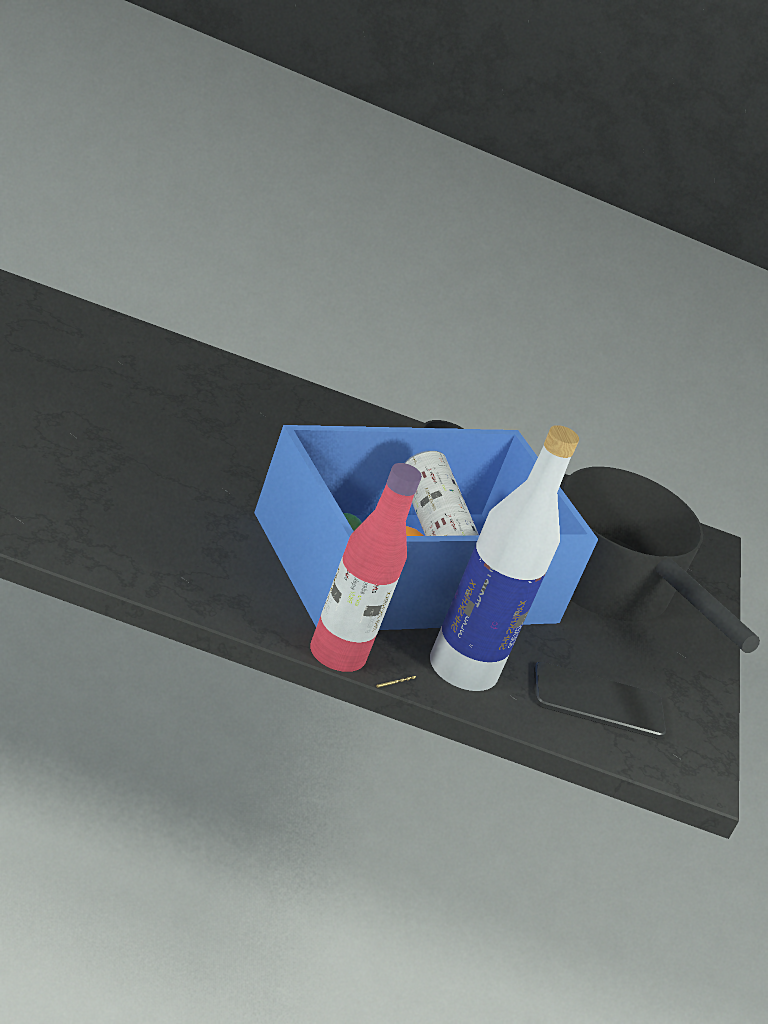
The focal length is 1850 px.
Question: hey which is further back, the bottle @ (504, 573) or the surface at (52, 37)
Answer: The surface at (52, 37), I'd say.

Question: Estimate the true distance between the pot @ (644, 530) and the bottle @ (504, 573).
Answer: ~0.43 metres

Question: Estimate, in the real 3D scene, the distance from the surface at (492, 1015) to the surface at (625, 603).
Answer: That's roughly 0.83 metres.

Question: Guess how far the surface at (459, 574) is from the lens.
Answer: 1.94 metres from the camera.

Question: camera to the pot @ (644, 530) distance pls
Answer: Roughly 2.21 metres.

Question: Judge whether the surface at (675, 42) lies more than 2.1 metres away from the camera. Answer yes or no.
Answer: Yes.

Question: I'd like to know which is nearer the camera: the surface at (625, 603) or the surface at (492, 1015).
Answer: Should be the surface at (625, 603).

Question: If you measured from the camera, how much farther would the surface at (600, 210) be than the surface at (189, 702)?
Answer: The surface at (600, 210) is 2.15 metres farther back.

